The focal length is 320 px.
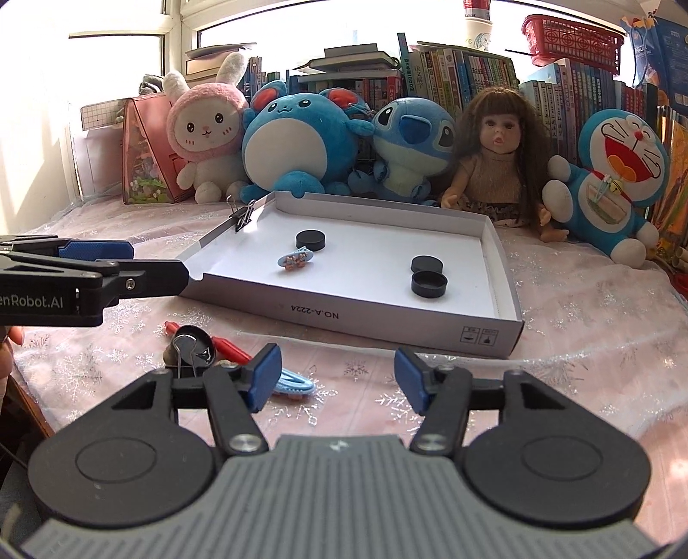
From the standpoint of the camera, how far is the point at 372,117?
18.74 inches

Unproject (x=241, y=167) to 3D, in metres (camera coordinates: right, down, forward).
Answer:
(-0.191, -0.206, 0.578)

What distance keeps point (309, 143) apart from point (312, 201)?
0.10 m

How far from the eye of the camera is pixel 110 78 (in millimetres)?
613

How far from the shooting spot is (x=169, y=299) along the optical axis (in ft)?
0.91

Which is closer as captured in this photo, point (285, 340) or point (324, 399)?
point (324, 399)

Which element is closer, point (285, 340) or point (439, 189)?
point (285, 340)

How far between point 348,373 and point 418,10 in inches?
31.23

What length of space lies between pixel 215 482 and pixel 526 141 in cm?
51.2

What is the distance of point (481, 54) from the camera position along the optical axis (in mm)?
468

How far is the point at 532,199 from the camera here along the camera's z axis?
41.1cm

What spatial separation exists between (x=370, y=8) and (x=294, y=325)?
0.79 metres

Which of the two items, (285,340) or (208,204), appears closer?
(285,340)

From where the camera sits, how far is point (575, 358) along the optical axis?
0.18m

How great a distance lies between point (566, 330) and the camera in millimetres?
227

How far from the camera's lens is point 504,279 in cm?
26.5

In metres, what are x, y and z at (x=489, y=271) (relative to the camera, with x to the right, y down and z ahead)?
(0.161, -0.003, 0.319)

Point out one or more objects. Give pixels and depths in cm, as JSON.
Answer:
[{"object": "black binder clip", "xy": [242, 216], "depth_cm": 37.0}, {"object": "small blue hair clip", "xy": [295, 259], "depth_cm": 32.2}, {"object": "pink snowflake cloth", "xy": [581, 327], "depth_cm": 22.9}, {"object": "white tray", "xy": [387, 320], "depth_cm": 22.3}, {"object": "black puck", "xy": [311, 239], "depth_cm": 36.1}]
